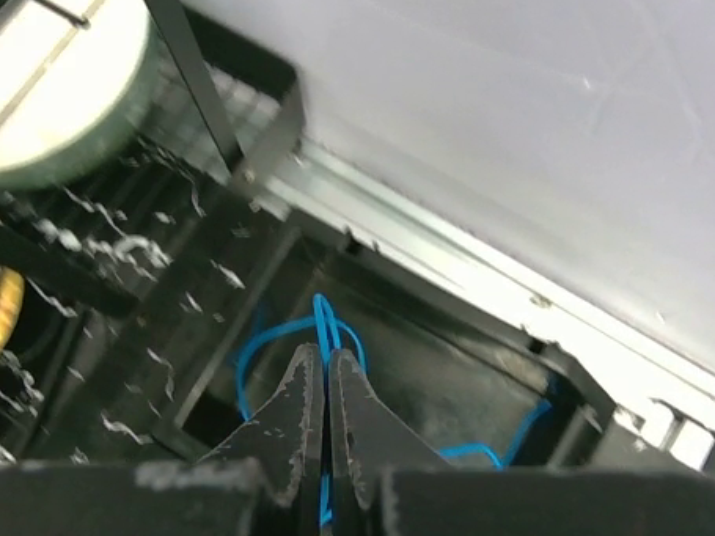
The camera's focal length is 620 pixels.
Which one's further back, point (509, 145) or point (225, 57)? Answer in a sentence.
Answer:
Point (225, 57) lies farther out.
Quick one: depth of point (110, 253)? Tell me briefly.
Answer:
Depth: 14.3 in.
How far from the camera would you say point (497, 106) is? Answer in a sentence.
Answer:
The camera is 10.3 in from point (497, 106).
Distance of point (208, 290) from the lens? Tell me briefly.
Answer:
14.0 in, roughly.
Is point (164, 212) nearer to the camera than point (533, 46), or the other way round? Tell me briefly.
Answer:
point (533, 46)
